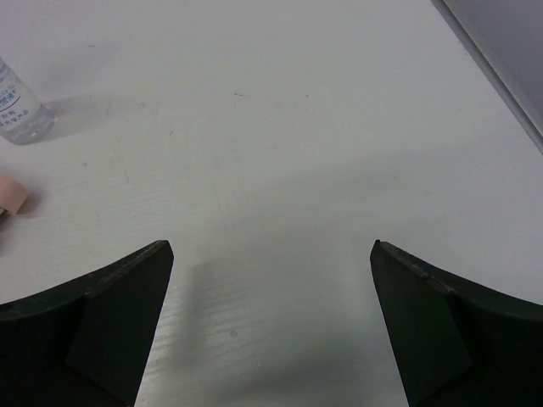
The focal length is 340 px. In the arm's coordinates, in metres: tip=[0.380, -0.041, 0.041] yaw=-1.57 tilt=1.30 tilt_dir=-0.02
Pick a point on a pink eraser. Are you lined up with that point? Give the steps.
Pink eraser: pixel (13, 194)
Where the gripper would land, going straight down: (267, 270)
Error right in the picture: about -0.140 m
Error up in the picture: about 0.036 m
Picture right, in the arm's axes = (cos(yaw), sin(yaw)) = (cos(-1.57), sin(-1.57)) = (0.001, -1.000)
Picture up, in the arm's axes = (-sin(yaw), cos(yaw)) = (1.000, 0.001)
Move = error right * picture right + error up * picture up = -0.140 * (0.001, -1.000) + 0.036 * (1.000, 0.001) = (0.036, 0.140) m
Target = tip + move = (0.380, -0.041) + (0.036, 0.140) = (0.416, 0.099) m
Distance to move = sqrt(0.036^2 + 0.140^2) = 0.145 m
Lined up (within 0.02 m)? 0.145 >= 0.02, so no
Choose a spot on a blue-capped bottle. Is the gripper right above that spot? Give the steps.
Blue-capped bottle: pixel (25, 119)
Where the gripper would land, going straight down: (267, 270)
Error right in the picture: about -0.148 m
Error up in the picture: about 0.087 m
Picture right, in the arm's axes = (cos(yaw), sin(yaw)) = (cos(-1.57), sin(-1.57)) = (0.001, -1.000)
Picture up, in the arm's axes = (-sin(yaw), cos(yaw)) = (1.000, 0.001)
Move = error right * picture right + error up * picture up = -0.148 * (0.001, -1.000) + 0.087 * (1.000, 0.001) = (0.087, 0.148) m
Target = tip + move = (0.380, -0.041) + (0.087, 0.148) = (0.467, 0.107) m
Distance to move = sqrt(0.087^2 + 0.148^2) = 0.172 m
Lined up (within 0.02 m)? 0.172 >= 0.02, so no
